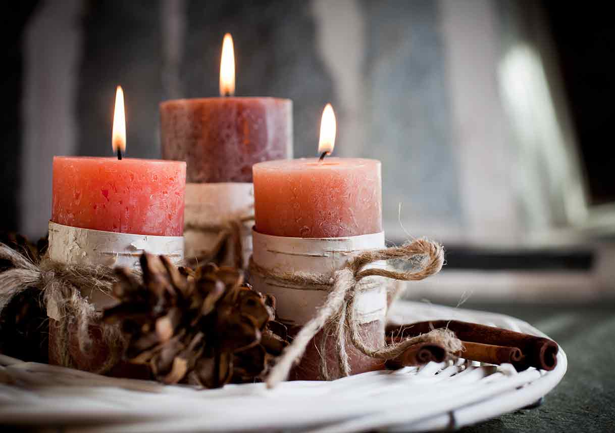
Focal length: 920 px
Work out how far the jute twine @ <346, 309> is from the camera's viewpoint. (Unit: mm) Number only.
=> 473
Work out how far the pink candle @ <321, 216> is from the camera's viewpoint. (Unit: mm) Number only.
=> 479
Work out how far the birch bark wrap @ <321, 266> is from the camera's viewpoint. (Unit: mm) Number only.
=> 478
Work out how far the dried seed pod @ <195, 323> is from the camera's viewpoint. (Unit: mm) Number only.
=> 435
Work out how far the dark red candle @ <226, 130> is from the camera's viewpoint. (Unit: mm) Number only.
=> 559
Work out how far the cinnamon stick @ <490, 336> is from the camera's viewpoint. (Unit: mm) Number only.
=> 514
